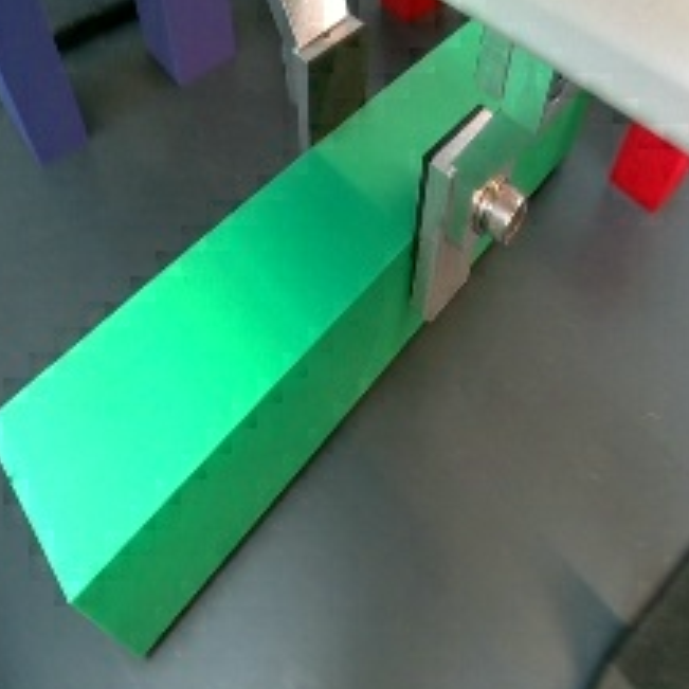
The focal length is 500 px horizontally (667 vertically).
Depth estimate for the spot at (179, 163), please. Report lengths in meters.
0.197 meters or so.

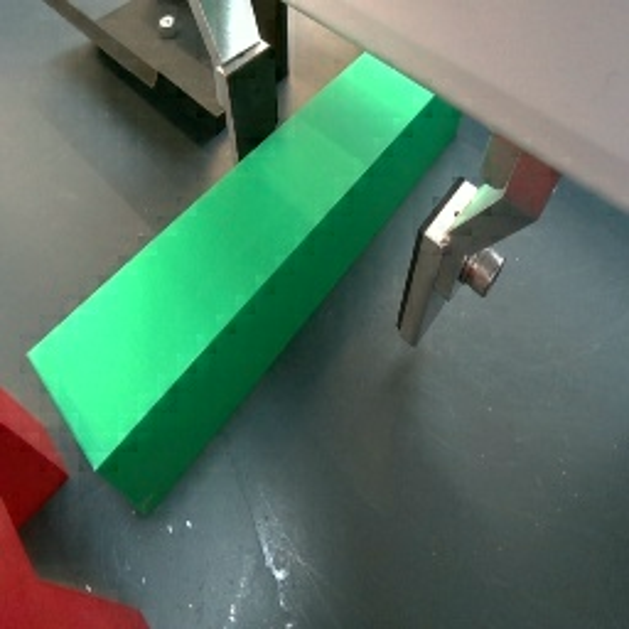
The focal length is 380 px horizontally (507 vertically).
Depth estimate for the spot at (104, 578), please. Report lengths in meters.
0.115 meters or so.

